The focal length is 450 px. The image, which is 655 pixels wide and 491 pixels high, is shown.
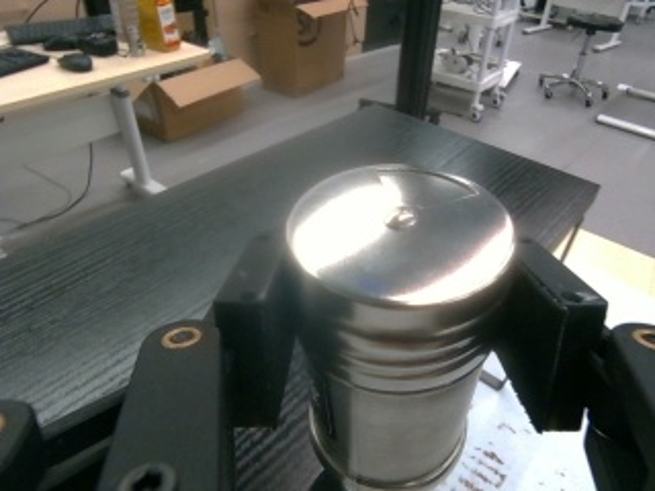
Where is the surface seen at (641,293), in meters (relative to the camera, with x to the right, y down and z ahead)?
(0.383, 0.059, 0.522)

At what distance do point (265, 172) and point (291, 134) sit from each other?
2212 millimetres

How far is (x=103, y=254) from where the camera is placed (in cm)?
22.6

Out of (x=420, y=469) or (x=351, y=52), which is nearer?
(x=420, y=469)

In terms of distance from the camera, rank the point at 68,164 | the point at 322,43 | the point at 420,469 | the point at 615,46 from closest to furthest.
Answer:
the point at 420,469
the point at 68,164
the point at 322,43
the point at 615,46

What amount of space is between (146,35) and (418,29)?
2.611 feet

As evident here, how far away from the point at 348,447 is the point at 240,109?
268.3cm

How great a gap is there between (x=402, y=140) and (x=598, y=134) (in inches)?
105.95

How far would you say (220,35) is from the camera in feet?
8.327

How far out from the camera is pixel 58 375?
0.172 m

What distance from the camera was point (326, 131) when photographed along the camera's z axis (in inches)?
13.55

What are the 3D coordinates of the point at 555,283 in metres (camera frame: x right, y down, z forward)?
(0.038, 0.006, 0.072)

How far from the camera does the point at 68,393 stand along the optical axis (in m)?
0.166

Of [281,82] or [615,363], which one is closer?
[615,363]

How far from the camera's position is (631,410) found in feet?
0.189

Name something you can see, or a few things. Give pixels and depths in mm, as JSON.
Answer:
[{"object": "canister", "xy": [398, 316], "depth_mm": 58}]

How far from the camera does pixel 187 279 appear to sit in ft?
0.700

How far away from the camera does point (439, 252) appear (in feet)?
0.212
